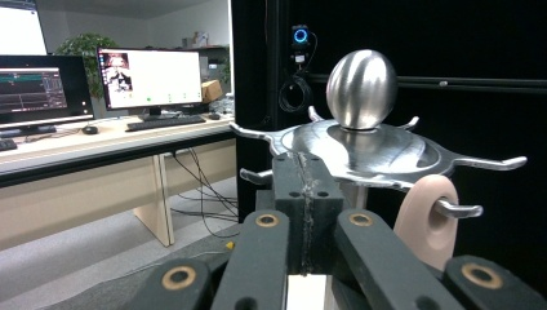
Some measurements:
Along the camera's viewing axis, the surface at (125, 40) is 448.5 cm out.
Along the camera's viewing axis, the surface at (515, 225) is 91.5 cm out.
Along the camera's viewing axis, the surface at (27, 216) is 117.1 cm out.
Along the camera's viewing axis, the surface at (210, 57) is 453.0 cm out.
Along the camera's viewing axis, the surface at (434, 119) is 101.1 cm out.
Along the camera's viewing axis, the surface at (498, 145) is 90.2 cm out.
